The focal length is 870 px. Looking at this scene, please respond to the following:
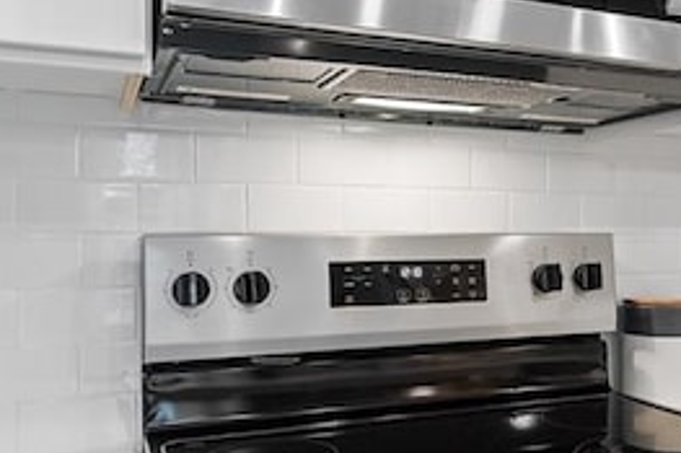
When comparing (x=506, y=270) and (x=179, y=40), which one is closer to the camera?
(x=179, y=40)

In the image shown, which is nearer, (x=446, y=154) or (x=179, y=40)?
(x=179, y=40)

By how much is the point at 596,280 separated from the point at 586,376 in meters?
0.18

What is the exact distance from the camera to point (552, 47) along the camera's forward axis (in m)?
1.11

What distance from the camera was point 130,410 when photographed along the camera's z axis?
135 centimetres

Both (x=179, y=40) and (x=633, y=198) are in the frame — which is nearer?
(x=179, y=40)

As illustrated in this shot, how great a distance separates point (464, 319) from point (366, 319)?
0.58ft

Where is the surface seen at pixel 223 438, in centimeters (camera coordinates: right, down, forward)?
(-17, 32, 132)

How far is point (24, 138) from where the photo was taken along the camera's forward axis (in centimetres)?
131

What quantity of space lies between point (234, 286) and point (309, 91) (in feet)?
1.02

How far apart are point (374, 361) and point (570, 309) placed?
385mm

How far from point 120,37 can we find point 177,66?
0.11 meters

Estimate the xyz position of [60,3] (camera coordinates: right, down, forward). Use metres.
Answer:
(-0.30, -0.24, 1.02)

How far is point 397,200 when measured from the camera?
150cm

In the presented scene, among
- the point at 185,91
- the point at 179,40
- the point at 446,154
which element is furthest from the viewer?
the point at 446,154

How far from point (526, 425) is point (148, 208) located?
683 millimetres

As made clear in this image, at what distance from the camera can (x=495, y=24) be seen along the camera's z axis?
1.08m

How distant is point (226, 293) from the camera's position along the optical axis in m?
1.34

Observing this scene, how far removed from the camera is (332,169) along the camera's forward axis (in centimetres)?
147

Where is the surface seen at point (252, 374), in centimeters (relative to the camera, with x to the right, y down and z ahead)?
(-13, 23, 136)

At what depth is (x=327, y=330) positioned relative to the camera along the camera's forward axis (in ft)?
4.55

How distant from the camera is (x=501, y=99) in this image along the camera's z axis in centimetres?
136

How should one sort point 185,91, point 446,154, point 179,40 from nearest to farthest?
point 179,40, point 185,91, point 446,154
